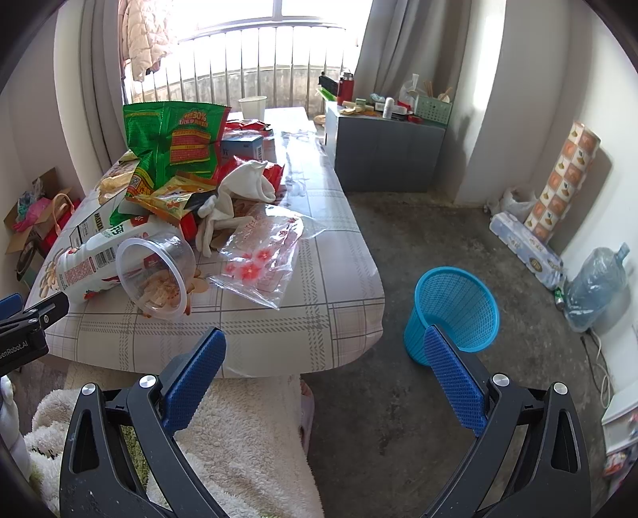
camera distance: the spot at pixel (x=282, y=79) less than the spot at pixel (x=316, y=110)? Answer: yep
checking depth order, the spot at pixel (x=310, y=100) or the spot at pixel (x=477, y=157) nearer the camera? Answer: the spot at pixel (x=477, y=157)
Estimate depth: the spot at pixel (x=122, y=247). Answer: 0.159 m
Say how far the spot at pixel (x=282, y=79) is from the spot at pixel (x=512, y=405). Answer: 2.395 m
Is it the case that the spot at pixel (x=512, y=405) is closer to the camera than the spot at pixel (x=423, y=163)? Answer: yep
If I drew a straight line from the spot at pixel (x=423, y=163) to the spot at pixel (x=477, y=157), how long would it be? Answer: 0.301 m
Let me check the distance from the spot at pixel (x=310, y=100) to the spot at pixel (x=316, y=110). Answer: 0.119 m
